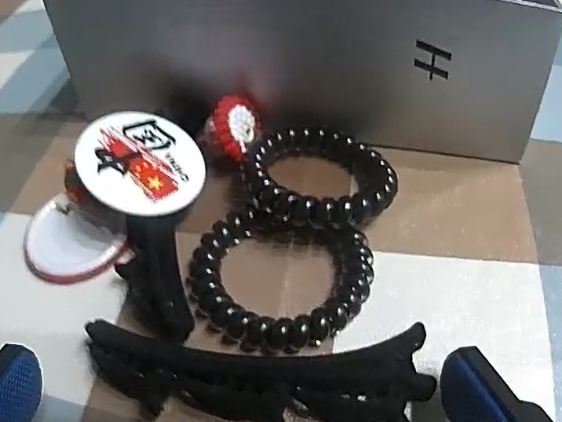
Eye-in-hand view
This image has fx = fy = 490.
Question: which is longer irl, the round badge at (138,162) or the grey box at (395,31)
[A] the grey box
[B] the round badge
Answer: [A]

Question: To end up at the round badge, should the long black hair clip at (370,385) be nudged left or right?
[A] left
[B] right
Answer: [A]

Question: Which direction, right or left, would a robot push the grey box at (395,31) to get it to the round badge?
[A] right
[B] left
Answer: [B]

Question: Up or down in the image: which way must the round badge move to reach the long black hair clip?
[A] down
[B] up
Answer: [A]

